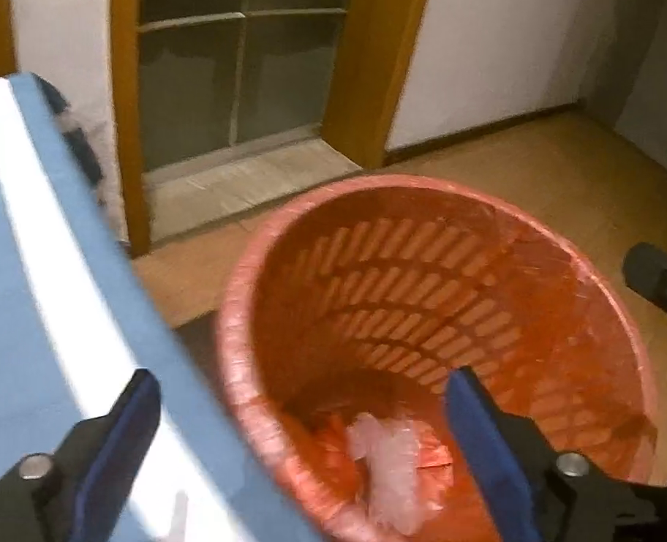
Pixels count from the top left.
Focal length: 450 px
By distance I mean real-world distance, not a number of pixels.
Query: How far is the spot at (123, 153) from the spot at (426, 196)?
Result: Approximately 85.4 cm.
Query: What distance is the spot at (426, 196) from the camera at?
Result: I'd say 33.5 cm.
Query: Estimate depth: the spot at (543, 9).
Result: About 186.0 cm from the camera.
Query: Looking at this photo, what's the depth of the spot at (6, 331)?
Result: Roughly 16.6 cm from the viewpoint.
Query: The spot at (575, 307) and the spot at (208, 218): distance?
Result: Somewhere around 122.3 cm.
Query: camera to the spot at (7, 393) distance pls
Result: 14.6 cm from the camera.
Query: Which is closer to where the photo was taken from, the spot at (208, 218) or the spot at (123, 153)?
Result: The spot at (123, 153) is nearer.
